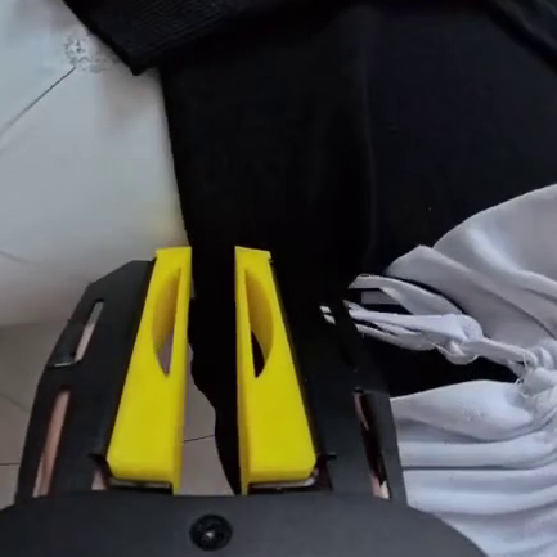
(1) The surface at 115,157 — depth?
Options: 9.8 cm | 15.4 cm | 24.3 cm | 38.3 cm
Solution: 15.4 cm
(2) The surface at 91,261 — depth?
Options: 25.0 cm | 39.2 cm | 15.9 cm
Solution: 15.9 cm
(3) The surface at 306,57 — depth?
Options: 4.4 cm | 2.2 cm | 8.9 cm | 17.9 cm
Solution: 17.9 cm
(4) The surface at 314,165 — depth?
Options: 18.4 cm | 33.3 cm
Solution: 18.4 cm
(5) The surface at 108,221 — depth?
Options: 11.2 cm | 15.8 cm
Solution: 15.8 cm
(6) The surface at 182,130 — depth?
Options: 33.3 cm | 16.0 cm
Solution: 16.0 cm
